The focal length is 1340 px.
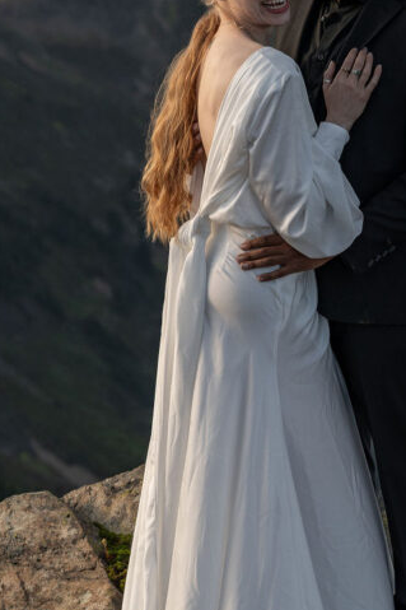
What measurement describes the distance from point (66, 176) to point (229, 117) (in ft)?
170

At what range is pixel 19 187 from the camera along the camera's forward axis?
52371 mm

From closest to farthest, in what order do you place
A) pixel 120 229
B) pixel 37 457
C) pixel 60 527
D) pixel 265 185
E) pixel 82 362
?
pixel 265 185
pixel 60 527
pixel 37 457
pixel 82 362
pixel 120 229

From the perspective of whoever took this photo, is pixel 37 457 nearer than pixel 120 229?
Yes

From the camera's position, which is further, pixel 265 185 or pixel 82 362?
pixel 82 362

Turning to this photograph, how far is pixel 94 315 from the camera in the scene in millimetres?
50462

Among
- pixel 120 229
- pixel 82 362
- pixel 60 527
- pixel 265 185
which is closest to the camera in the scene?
pixel 265 185

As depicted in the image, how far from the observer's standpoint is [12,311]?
154 ft

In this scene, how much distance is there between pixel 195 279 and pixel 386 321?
0.66 meters

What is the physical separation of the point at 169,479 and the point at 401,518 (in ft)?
2.75

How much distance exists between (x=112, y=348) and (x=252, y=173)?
148 ft

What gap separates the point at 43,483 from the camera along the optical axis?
34257mm

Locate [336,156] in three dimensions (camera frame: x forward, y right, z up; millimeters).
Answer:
(4344, 434, 484)

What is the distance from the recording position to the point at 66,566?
6.10 meters

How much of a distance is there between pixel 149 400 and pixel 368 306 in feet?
144

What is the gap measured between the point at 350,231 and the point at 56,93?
2279 inches

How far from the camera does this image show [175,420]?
4451 millimetres

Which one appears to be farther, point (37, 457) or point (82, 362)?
point (82, 362)

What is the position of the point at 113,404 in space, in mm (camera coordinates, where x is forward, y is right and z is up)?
(44752, -2939, -3275)

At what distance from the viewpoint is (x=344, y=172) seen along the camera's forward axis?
180 inches

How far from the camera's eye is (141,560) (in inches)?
178

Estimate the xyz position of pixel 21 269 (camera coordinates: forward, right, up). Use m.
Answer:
(48.79, -6.56, 1.29)

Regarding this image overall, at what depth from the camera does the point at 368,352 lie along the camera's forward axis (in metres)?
4.55
